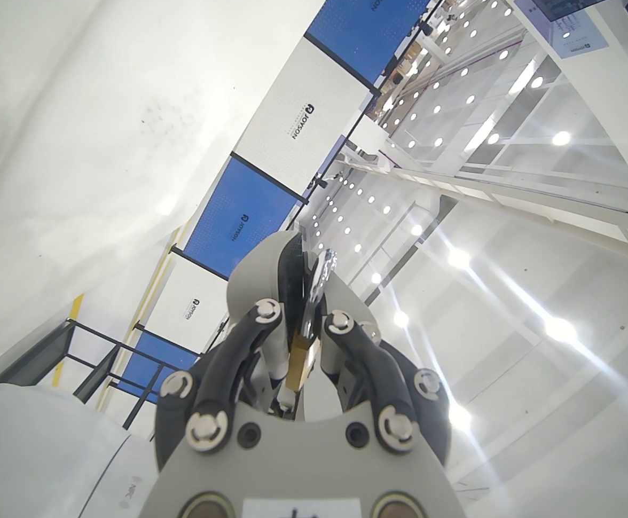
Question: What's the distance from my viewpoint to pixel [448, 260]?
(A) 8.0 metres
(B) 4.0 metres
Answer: A

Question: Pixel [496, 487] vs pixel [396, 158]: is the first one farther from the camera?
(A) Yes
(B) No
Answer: B

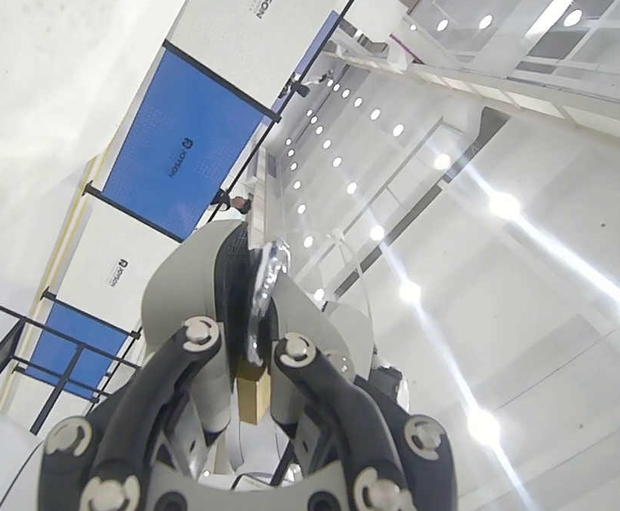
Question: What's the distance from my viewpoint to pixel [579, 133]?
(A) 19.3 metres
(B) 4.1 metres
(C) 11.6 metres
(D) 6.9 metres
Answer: D

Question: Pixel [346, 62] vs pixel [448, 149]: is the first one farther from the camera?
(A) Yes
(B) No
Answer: A

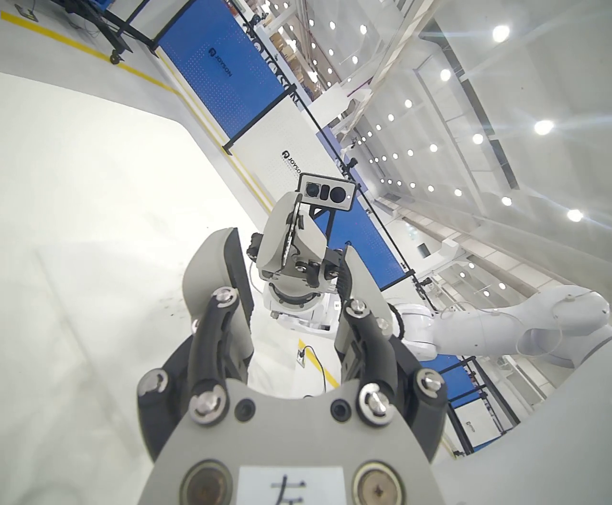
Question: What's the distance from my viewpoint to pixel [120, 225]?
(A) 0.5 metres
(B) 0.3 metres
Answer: B

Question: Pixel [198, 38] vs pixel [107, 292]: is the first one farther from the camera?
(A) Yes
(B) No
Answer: A

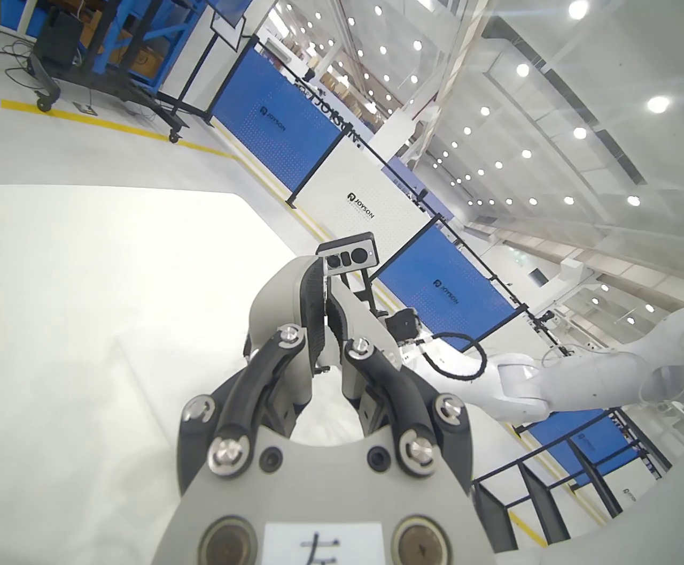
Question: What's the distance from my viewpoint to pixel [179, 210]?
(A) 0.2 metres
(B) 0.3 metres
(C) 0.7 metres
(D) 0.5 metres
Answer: D

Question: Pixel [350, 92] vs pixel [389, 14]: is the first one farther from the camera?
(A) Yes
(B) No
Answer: A

